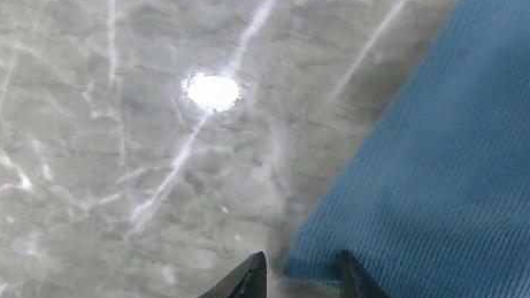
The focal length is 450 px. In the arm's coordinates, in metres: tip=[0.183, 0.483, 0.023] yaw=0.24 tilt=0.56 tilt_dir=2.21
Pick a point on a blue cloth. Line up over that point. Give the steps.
Blue cloth: pixel (506, 200)
Spot straight below the gripper: (305, 260)
Error right in the image ≈ 0.061 m
Error up in the image ≈ 0.026 m
Image right, in the arm's axes = (cos(yaw), sin(yaw)) = (cos(0.24), sin(0.24)) = (0.971, 0.238)
Image up, in the arm's axes = (-sin(yaw), cos(yaw)) = (-0.238, 0.971)
Move = error right × image right + error up × image up = 0.061 × (0.971, 0.238) + 0.026 × (-0.238, 0.971) = (0.053, 0.040) m
New position = tip + move = (0.183, 0.483) + (0.053, 0.040) = (0.236, 0.523) m
Distance to move = √(0.053² + 0.040²) = 0.066 m
Lined up already (within 0.02 m)? 0.066 ≥ 0.02, so no
